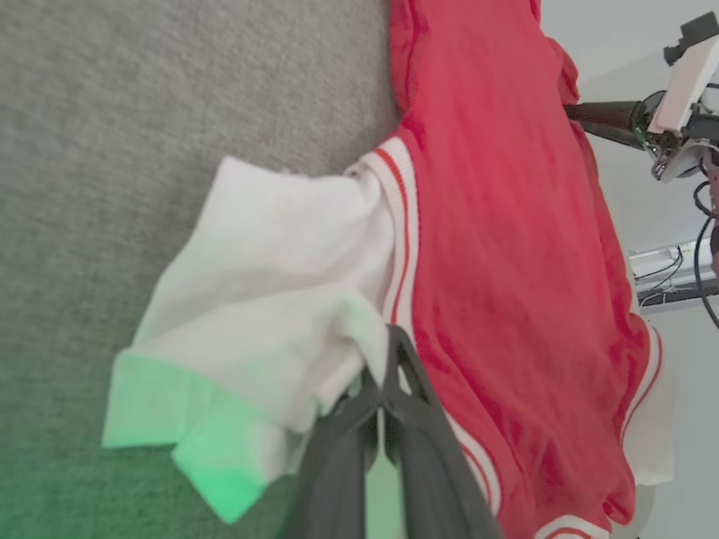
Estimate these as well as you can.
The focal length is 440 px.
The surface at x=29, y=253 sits eight centimetres from the camera.
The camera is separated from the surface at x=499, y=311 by eighteen centimetres.
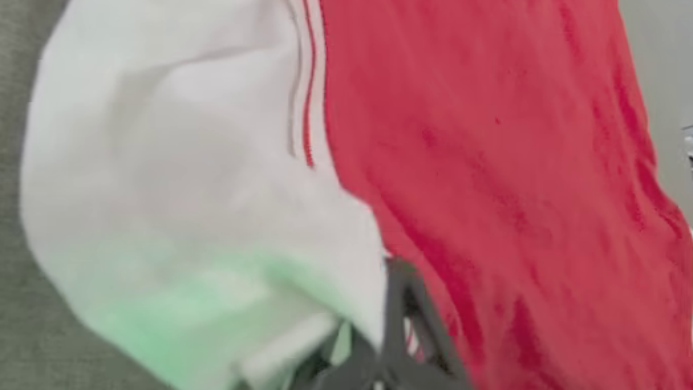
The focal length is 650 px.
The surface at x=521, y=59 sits twenty-eight centimetres from the camera.
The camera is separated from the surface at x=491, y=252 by twenty-three centimetres.
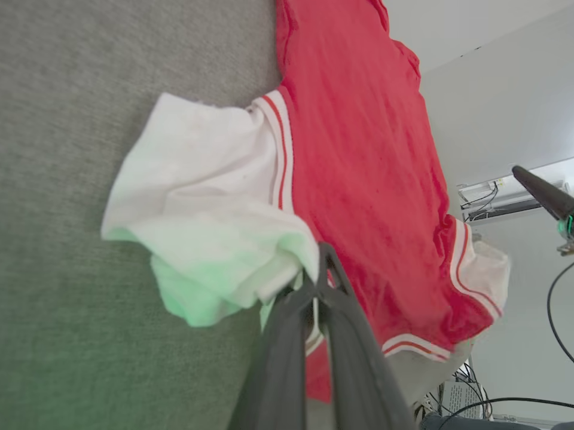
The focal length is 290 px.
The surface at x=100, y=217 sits eleven centimetres from the camera.
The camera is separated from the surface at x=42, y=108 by ten centimetres.
